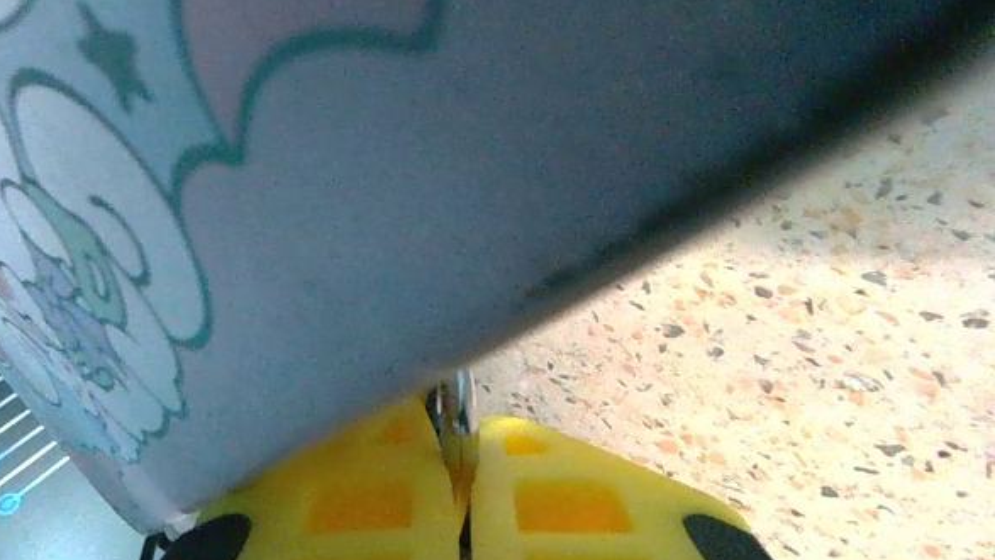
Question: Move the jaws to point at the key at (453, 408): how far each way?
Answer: 0.1 inches to the left and 0.5 inches up

